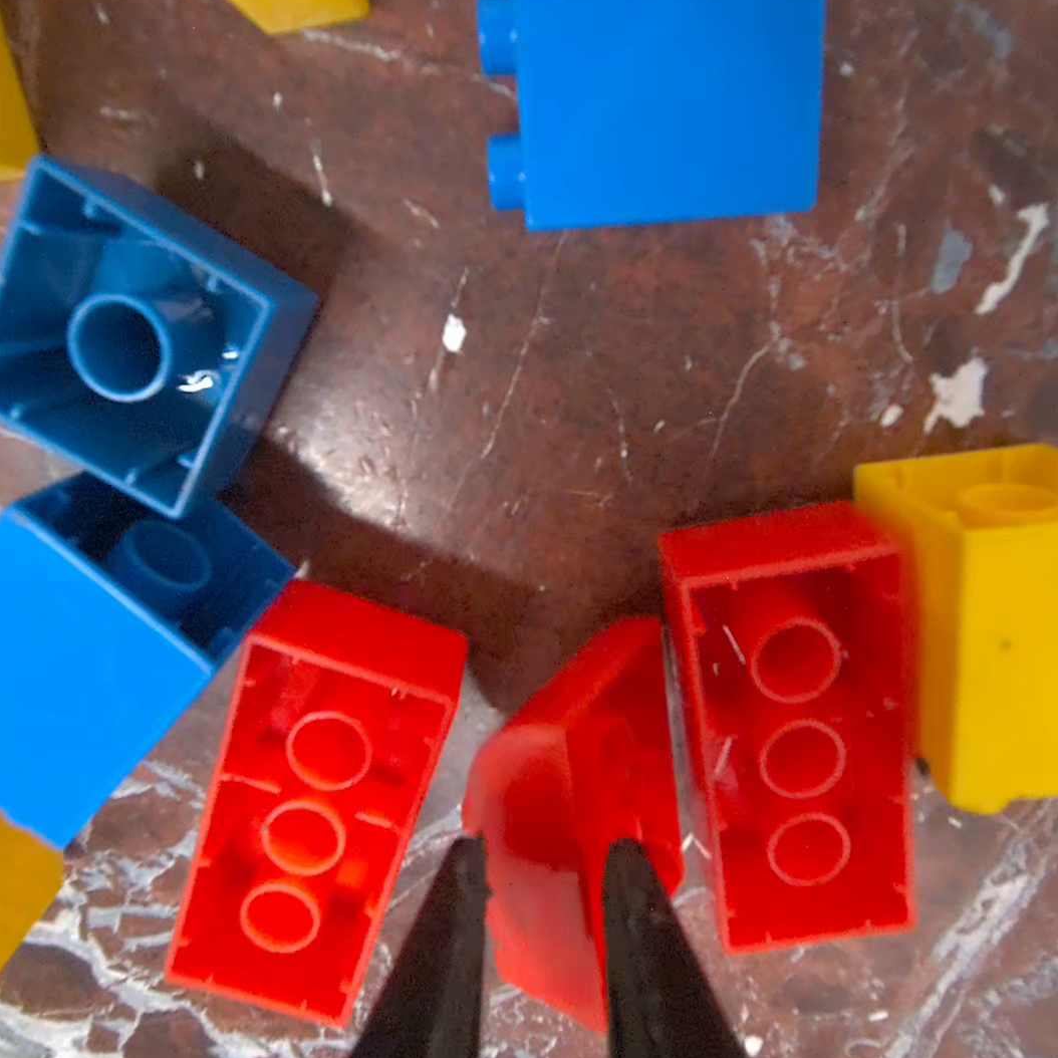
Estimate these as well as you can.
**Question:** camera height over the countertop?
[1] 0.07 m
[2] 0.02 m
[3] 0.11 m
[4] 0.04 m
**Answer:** [3] 0.11 m

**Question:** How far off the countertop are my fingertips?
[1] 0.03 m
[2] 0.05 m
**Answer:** [1] 0.03 m

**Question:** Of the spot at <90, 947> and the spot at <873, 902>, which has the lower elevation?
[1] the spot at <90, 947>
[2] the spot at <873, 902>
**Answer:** [1] the spot at <90, 947>

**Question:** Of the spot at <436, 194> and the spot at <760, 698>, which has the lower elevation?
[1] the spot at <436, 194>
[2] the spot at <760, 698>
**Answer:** [1] the spot at <436, 194>

